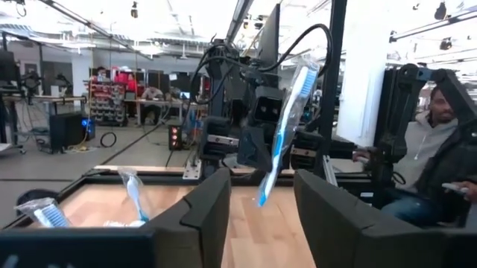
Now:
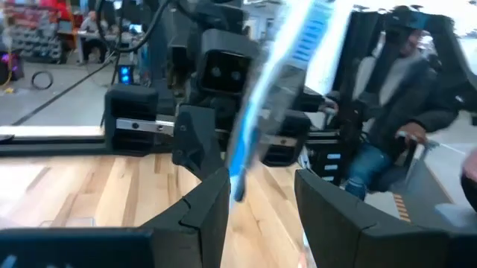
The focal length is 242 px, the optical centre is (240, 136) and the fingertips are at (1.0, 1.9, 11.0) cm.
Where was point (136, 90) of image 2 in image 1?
[219, 118]
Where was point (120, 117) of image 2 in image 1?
[210, 134]
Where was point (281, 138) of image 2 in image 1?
[305, 151]
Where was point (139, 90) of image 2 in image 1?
[220, 118]
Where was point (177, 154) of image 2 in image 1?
[240, 156]
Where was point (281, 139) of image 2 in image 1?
[305, 151]
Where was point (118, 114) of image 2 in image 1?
[209, 132]
